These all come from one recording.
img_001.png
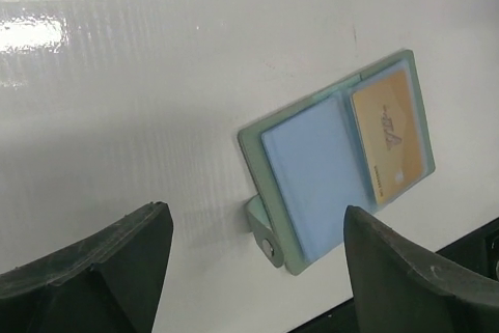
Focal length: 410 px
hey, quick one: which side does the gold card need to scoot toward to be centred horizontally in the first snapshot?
left
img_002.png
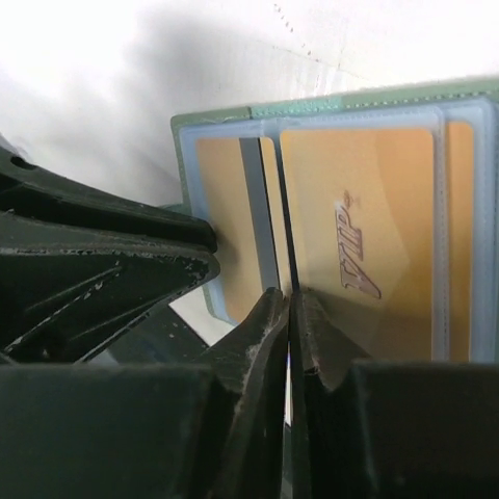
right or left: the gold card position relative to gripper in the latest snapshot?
right
